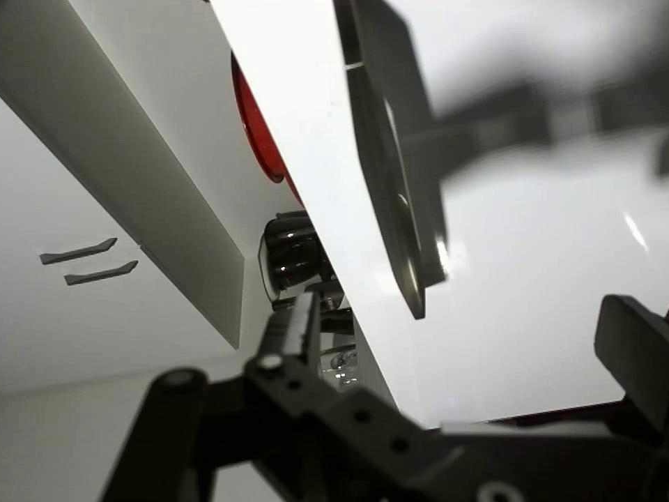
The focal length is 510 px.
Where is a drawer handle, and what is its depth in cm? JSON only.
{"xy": [75, 279], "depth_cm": 109.3}
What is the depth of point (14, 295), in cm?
113.6
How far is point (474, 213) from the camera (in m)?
0.244
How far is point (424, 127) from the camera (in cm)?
19.9
